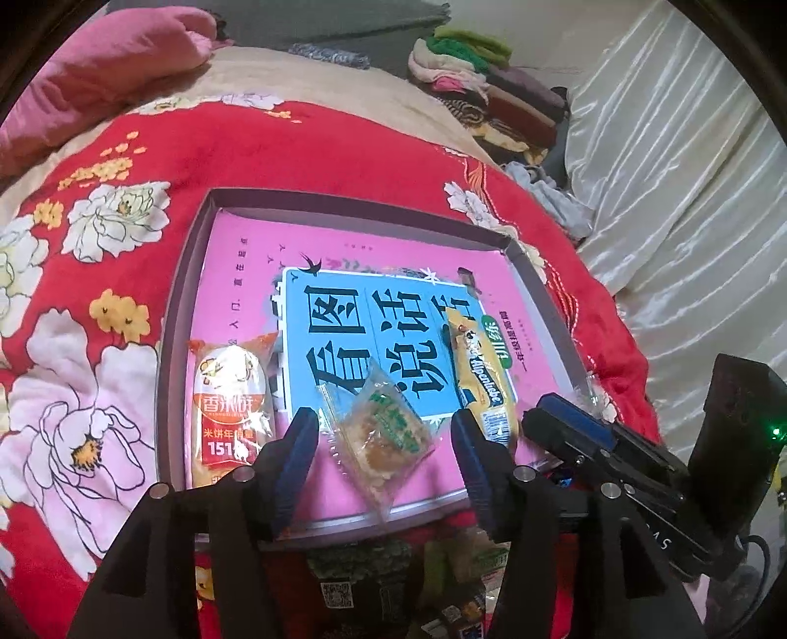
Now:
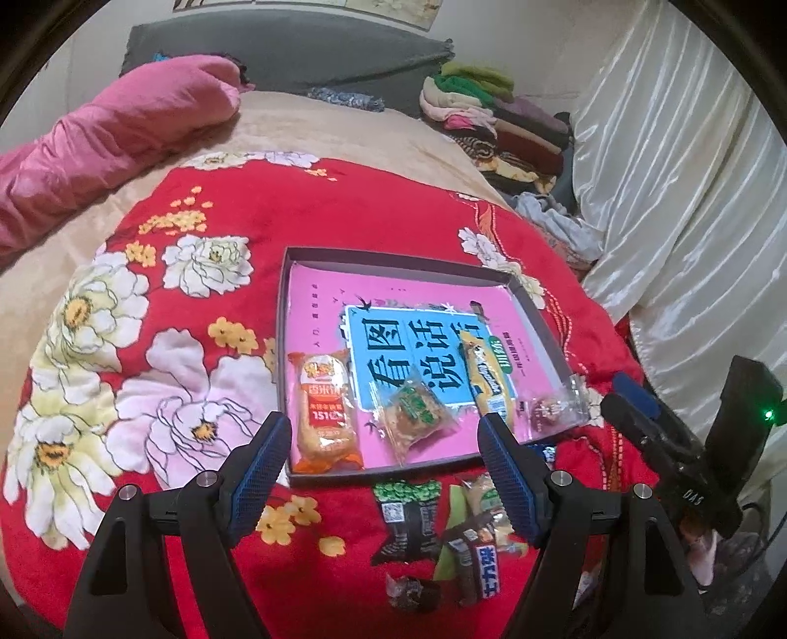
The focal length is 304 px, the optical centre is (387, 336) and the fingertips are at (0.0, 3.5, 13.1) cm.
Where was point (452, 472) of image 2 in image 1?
[429, 525]
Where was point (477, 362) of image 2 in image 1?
[469, 355]
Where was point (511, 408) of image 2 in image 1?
[513, 421]
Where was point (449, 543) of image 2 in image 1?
[420, 627]
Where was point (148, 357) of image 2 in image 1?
[28, 349]
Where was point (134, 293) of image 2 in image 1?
[31, 264]
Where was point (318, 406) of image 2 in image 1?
[217, 433]
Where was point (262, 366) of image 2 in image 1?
[154, 360]
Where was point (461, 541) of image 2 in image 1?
[437, 624]
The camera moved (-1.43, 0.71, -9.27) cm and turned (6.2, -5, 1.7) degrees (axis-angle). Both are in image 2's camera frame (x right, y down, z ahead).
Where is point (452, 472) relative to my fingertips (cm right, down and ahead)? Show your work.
Match in image 1: (429, 525)
Lens distortion: too large to triangulate
Estimated depth: about 21.7 cm
Right of the camera: about 5.1 cm
Down from the camera: about 10.6 cm
From the fingertips = (right, down, depth) - fingertips = (5.1, 10.6, 21.7) - (0.0, 3.5, 13.1) = (5.1, 7.1, 8.6) cm
Between the fingers? no
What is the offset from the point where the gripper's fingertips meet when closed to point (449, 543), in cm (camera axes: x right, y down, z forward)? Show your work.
Match in image 1: (420, 627)
Lens distortion: too large to triangulate
Estimated depth: about 16.9 cm
Right of the camera: about 4.2 cm
Down from the camera: about 14.1 cm
From the fingertips = (right, down, depth) - fingertips = (4.2, 14.1, 16.9) - (0.0, 3.5, 13.1) = (4.2, 10.6, 3.8) cm
Between the fingers? no
